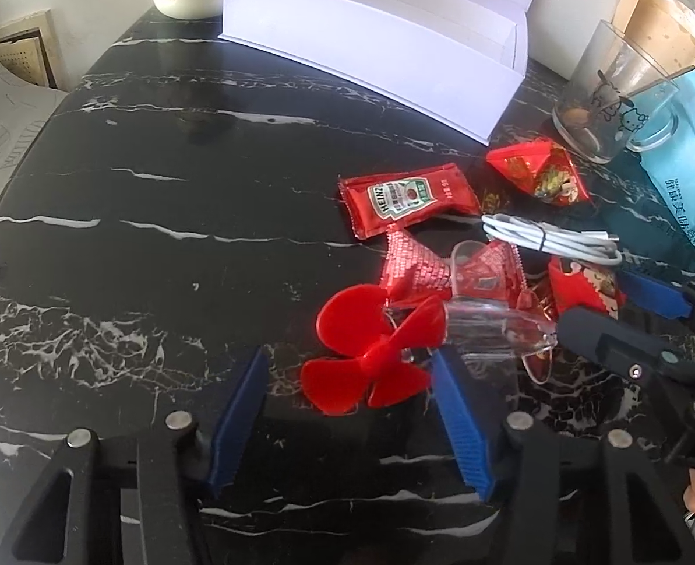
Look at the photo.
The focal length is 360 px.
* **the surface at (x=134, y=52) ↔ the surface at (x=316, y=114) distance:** 17 cm.
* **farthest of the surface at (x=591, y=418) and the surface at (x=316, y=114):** The surface at (x=316, y=114).
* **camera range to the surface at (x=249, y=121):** 19 cm.
